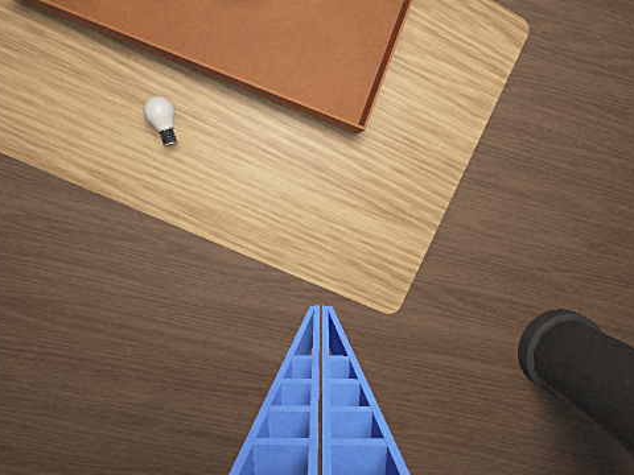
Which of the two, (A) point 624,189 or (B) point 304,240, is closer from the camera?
(B) point 304,240

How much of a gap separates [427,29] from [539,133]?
156 mm

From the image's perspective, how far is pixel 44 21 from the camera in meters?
0.410

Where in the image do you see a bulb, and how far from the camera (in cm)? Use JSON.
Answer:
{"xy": [161, 118], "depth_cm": 40.7}

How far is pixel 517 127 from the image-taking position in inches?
18.42

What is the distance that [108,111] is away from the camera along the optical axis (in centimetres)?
42.5

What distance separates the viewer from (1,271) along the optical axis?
433 mm

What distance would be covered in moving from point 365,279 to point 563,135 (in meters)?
0.252

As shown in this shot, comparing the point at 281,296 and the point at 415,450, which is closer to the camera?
the point at 281,296

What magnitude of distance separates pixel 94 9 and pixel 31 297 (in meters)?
0.268

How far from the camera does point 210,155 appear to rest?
43.9cm

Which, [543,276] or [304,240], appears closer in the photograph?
[304,240]

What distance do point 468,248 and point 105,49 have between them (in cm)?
39.5

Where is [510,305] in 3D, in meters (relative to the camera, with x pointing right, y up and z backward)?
(0.207, -0.073, -0.492)

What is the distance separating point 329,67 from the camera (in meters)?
0.437

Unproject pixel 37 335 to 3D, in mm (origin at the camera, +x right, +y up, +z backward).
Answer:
(-265, -94, -444)

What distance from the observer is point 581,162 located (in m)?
0.480

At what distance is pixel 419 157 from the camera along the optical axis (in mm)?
461
